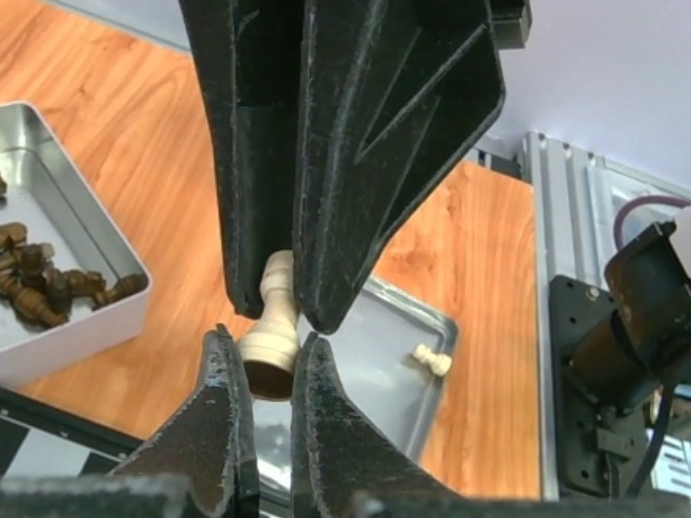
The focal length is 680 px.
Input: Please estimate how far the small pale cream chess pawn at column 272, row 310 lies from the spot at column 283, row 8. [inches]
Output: 2.7 in
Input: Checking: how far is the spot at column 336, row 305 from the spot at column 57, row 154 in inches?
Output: 15.3 in
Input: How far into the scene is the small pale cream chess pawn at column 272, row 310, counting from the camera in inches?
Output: 5.7 in
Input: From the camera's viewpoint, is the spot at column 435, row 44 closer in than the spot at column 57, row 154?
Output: Yes
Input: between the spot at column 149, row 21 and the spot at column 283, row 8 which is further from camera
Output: The spot at column 149, row 21
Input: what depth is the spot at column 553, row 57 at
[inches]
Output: 27.8 in
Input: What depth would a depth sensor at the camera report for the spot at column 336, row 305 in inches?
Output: 5.8 in
